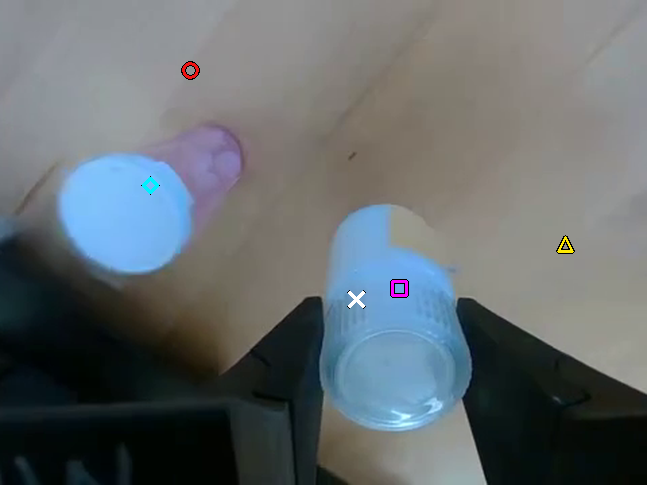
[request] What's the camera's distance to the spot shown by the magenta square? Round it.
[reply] Roughly 9 cm.
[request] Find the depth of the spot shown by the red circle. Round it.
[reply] Roughly 15 cm.
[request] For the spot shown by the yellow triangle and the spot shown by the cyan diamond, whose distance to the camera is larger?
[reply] The spot shown by the yellow triangle.
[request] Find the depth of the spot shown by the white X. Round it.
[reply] Roughly 9 cm.
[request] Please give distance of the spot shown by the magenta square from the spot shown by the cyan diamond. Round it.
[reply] Roughly 6 cm.
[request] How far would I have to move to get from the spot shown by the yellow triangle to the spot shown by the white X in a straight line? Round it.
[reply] Roughly 11 cm.
